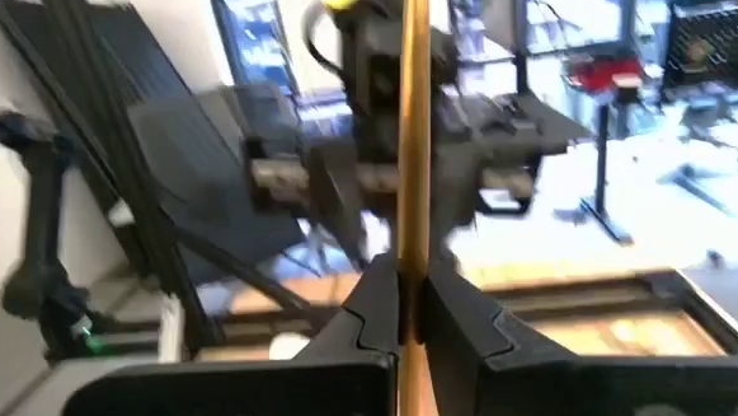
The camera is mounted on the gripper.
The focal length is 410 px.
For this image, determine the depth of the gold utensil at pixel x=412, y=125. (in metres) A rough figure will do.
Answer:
0.1m
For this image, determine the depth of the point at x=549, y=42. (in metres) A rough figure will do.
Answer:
3.1m
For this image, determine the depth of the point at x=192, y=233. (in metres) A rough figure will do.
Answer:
0.6m
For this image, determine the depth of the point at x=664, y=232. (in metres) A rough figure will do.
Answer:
2.2m
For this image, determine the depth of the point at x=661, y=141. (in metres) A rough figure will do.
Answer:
3.1m
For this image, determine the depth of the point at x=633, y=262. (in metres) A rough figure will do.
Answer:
0.7m
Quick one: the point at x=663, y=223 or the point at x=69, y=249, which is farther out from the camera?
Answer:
the point at x=69, y=249
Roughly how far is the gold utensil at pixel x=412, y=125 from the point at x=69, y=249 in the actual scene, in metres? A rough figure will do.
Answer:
3.2m
